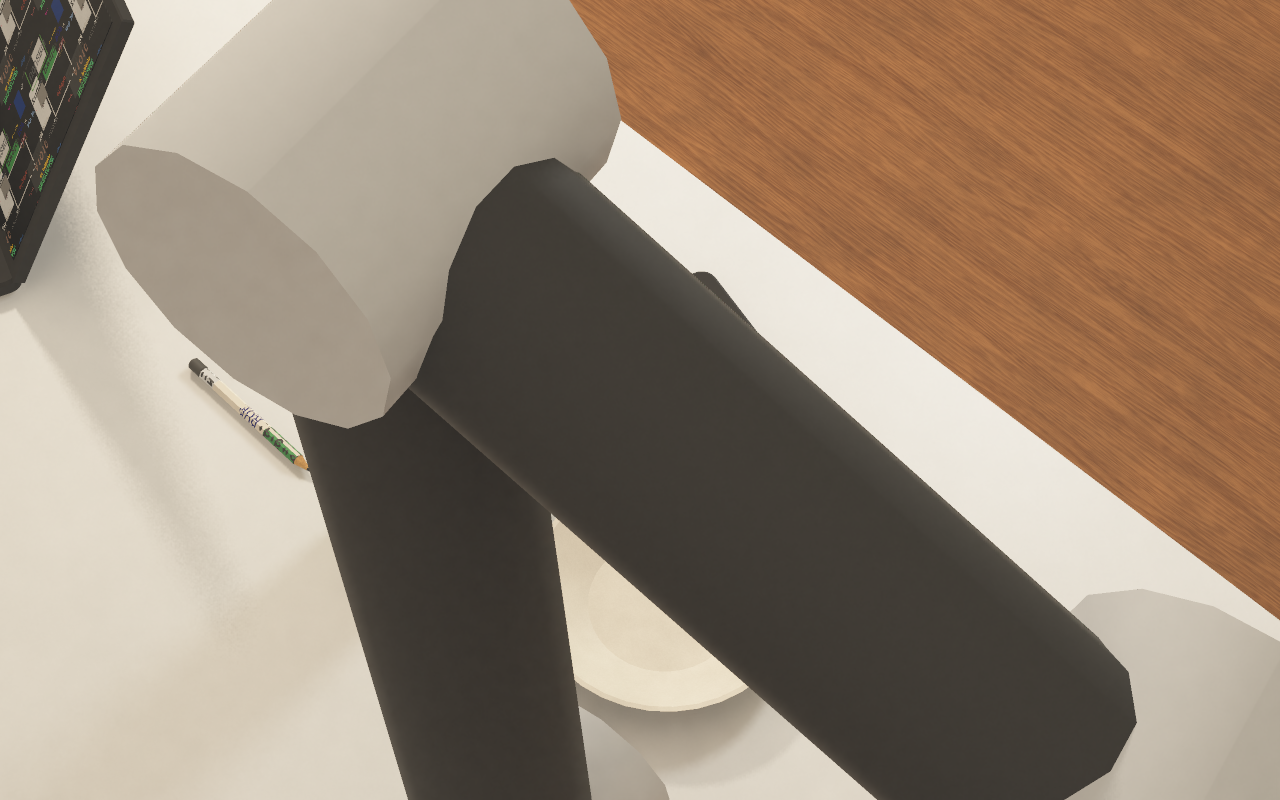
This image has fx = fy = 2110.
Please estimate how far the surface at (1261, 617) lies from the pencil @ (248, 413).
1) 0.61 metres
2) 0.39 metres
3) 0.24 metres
1
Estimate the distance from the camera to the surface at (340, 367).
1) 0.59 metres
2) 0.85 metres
1
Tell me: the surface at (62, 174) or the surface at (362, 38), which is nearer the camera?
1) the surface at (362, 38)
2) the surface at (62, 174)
1
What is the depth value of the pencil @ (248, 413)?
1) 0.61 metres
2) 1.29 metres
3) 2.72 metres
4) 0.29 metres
2
